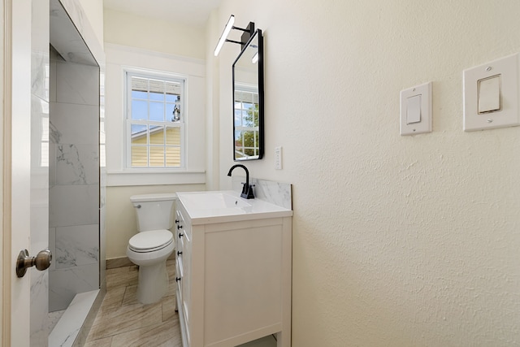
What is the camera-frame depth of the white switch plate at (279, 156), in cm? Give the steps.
Edges: (278, 146), (278, 170)
Physical span across the view ≈ 13.7 cm
Span in the image = 170 - 146 = 24 px
Focal length ≈ 230 px
Depth = focal length · physical span / span in the image = 230 · 13.7 / 24 = 131.3 cm
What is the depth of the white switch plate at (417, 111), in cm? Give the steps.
Edges: (416, 85), (415, 134)
Physical span across the view ≈ 13.0 cm
Span in the image = √((416 - 415)² + (134 - 85)²) = 49 px
Depth = focal length · physical span / span in the image = 230 · 13.0 / 49 = 61.0 cm
